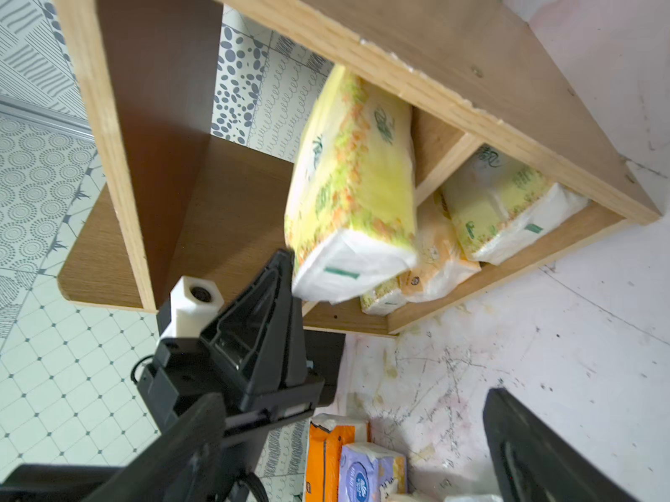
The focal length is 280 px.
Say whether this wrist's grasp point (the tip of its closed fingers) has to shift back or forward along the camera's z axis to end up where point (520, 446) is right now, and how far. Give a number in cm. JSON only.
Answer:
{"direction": "back", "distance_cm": 2.3}

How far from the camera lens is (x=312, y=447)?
0.44 metres

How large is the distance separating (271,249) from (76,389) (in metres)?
0.52

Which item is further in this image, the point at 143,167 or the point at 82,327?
the point at 82,327

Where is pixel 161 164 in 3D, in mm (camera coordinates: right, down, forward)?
(-121, -57, 204)

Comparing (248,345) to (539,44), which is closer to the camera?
(248,345)

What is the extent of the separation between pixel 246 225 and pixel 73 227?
0.52 metres

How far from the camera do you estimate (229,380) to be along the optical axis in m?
0.17

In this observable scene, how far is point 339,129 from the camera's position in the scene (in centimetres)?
13.9

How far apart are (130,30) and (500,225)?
251 millimetres

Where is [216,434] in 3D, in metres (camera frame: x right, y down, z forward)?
(-0.038, 0.056, 0.096)

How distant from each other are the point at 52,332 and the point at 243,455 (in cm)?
65.8

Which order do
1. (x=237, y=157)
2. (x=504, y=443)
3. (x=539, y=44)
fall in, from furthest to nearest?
(x=237, y=157), (x=539, y=44), (x=504, y=443)

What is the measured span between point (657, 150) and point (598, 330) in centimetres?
12.8

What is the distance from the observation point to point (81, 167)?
2.274 feet

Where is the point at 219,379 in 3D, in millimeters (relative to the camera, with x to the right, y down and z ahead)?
(-69, 72, 175)

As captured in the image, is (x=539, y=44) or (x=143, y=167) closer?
(x=143, y=167)

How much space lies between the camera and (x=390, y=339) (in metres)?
0.45

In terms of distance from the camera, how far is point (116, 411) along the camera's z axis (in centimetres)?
60.0

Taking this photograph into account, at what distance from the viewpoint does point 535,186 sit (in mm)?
199

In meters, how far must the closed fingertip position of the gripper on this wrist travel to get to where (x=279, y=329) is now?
0.09

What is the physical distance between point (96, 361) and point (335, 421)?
20.30 inches

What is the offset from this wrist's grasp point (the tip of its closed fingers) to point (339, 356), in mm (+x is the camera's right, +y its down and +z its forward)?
(5, 154, 490)

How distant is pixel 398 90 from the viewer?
10.9cm

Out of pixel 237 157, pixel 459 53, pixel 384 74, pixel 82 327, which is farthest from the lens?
pixel 82 327

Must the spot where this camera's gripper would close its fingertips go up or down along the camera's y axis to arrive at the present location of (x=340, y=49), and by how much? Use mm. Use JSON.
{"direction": "up", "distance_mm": 115}

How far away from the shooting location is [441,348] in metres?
0.34
